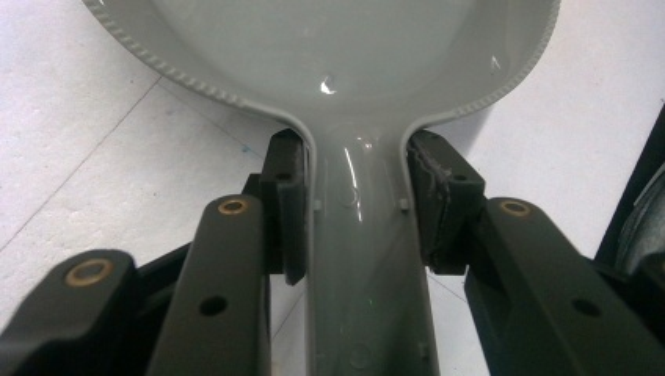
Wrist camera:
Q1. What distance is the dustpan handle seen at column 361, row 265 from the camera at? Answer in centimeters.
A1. The camera is separated from the dustpan handle seen at column 361, row 265 by 9.3 cm.

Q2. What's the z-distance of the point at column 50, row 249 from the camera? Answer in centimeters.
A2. The point at column 50, row 249 lies at roughly 11.5 cm from the camera.

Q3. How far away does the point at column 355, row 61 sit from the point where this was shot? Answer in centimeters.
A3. The distance between the lens and the point at column 355, row 61 is 13.8 cm.

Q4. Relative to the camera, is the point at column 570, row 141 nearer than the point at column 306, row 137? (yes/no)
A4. No.

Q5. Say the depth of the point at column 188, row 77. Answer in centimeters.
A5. The distance between the camera and the point at column 188, row 77 comes out to 9.6 cm.

